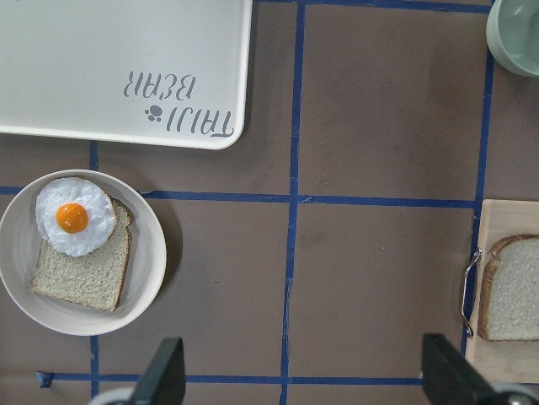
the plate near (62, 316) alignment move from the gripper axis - left 0.265 meters, down 0.115 meters
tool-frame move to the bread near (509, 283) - right 0.282 meters, down 0.077 meters, forward 0.317 meters
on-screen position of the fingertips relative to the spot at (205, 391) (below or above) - above
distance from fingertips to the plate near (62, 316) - 0.418 meters
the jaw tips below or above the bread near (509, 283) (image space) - below
